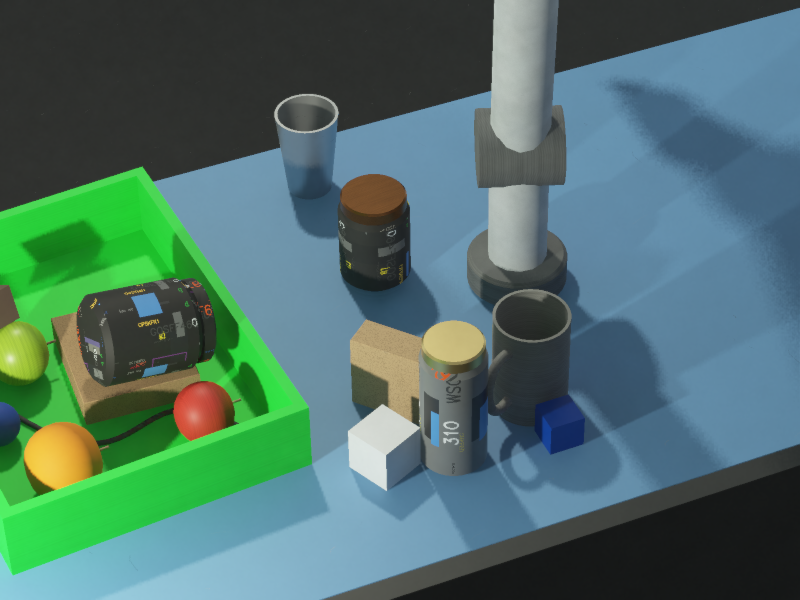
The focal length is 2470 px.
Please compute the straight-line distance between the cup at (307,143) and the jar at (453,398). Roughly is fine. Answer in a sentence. That's roughly 43 centimetres.
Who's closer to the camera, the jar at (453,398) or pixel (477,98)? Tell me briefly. the jar at (453,398)
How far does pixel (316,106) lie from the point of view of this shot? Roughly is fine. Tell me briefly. 260 centimetres, roughly.
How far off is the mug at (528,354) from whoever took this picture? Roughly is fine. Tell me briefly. Around 230 centimetres.
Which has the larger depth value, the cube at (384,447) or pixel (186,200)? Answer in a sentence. It's pixel (186,200).
